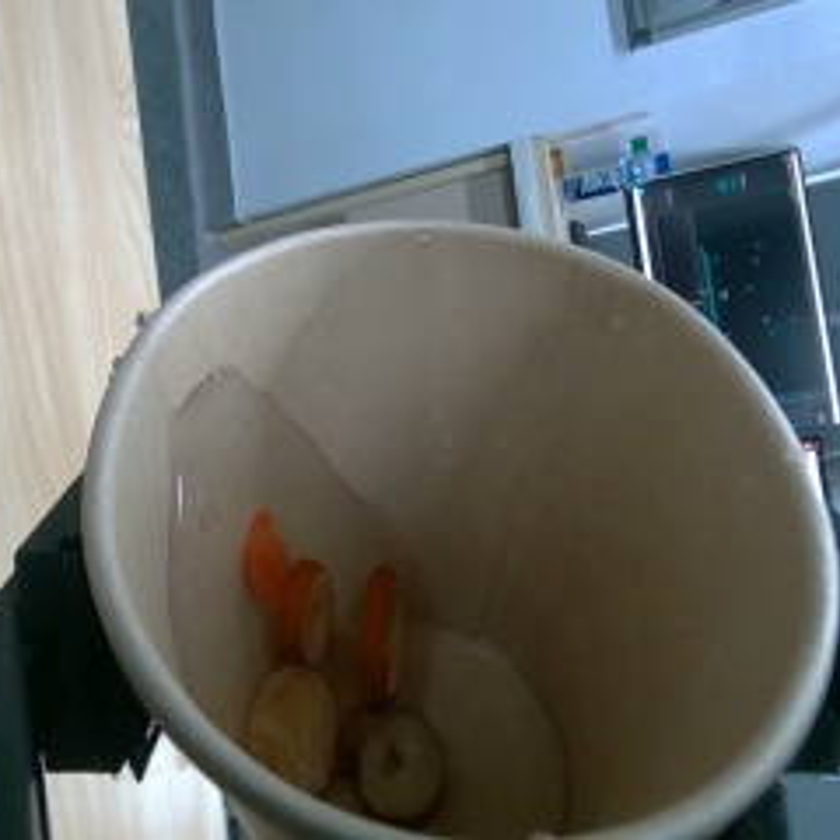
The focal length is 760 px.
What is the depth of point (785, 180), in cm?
161.9
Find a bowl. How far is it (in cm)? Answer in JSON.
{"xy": [495, 428], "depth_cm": 11.8}
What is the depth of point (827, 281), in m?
1.846
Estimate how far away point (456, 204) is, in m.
1.472
